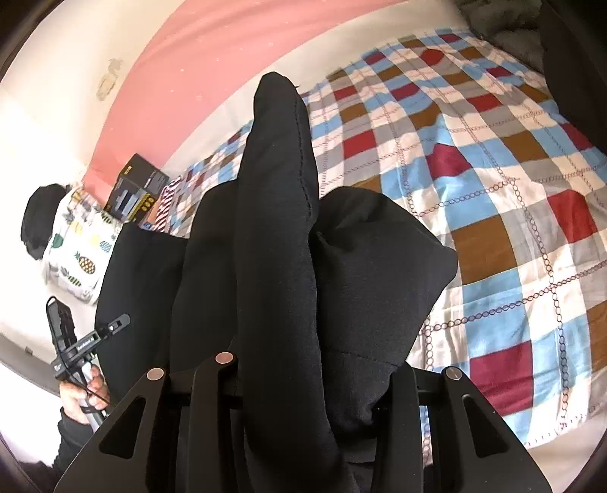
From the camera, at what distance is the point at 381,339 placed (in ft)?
0.251

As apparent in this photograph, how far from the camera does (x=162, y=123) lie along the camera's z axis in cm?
79.2

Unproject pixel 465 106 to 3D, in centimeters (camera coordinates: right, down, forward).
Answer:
(31.1, -28.4, 29.3)

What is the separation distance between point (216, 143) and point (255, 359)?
1057 mm

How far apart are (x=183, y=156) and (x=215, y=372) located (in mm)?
1160

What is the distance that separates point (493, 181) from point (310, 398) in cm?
32.0

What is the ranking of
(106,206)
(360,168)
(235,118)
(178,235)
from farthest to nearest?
1. (106,206)
2. (235,118)
3. (178,235)
4. (360,168)

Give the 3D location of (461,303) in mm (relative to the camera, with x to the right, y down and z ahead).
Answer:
(163, 49, 196)

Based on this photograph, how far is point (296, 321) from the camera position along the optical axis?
0.237 feet

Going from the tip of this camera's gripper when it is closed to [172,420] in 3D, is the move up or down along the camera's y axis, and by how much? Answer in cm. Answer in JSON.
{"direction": "down", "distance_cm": 1.9}

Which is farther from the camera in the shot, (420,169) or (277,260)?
(420,169)

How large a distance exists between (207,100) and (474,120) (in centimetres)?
90.7

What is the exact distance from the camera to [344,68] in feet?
1.986

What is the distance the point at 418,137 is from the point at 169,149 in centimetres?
107.4

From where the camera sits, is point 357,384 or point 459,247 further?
point 459,247

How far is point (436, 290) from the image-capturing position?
0.306ft

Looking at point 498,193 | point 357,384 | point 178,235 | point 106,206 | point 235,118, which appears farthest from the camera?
point 106,206

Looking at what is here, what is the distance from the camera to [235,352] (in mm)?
83

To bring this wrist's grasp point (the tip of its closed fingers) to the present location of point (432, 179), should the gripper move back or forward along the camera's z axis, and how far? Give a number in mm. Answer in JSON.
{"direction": "forward", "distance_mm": 144}

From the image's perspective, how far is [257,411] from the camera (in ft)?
0.203

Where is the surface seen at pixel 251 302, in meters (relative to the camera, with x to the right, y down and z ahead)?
(-0.018, 0.016, 0.079)

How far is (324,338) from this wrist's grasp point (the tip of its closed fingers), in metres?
0.053

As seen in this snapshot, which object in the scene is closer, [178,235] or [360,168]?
[360,168]

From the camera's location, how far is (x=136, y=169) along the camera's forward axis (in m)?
0.895

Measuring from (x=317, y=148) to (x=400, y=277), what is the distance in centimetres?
47.4

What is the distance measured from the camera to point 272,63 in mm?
612

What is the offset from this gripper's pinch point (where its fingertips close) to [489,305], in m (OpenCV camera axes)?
(0.185, 0.013, 0.043)
